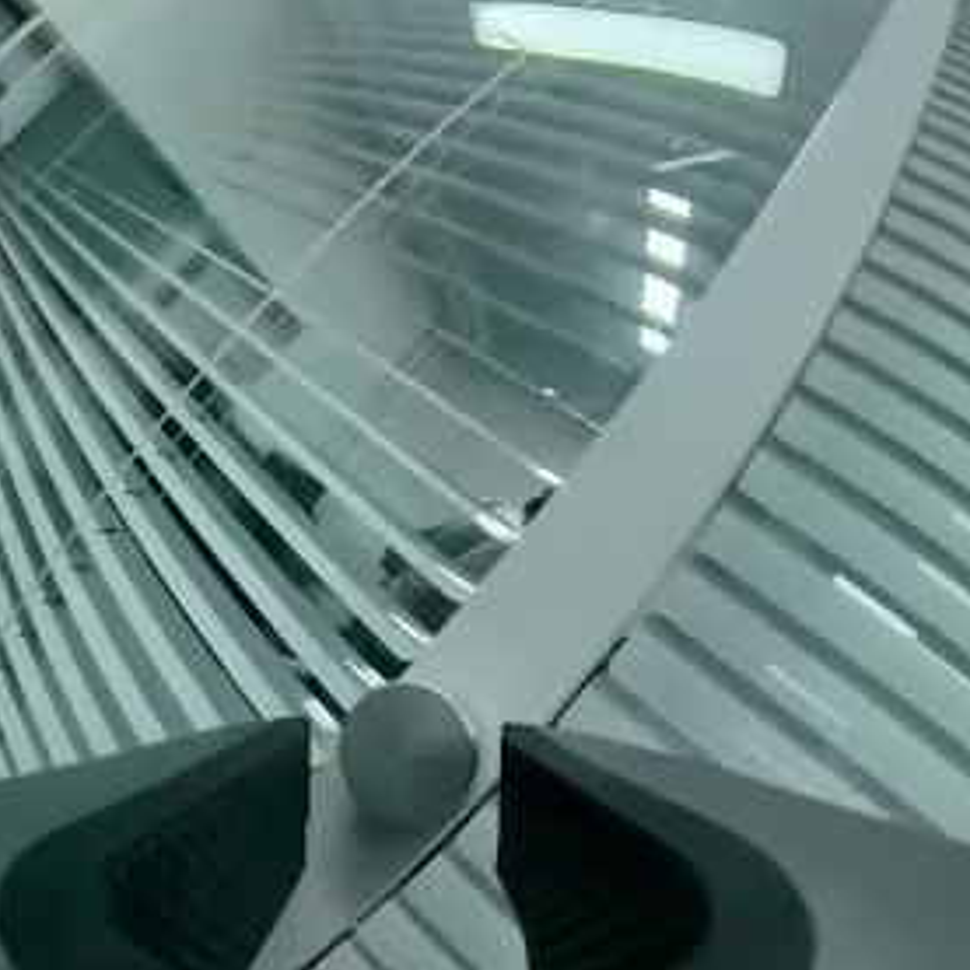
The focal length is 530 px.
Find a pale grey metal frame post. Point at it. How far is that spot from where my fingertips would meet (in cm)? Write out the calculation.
Where the fingertips would meet: pixel (382, 734), depth ≈ 10.7 cm
Pale grey metal frame post: pixel (534, 632), depth ≈ 11.9 cm
Ahead = object depth − fingertip depth = 11.9 − 10.7 = 1.2 cm
Right of the fingertips ≈ 3.5 cm
Down from the fingertips ≈ -1.9 cm
Straight-line distance = √(ahead² + right² + down²) = √(1.2² + 3.5² + (-1.9)²) = 4.2 cm
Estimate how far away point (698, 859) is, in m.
0.049
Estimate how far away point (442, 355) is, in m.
0.195
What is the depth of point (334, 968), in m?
0.129
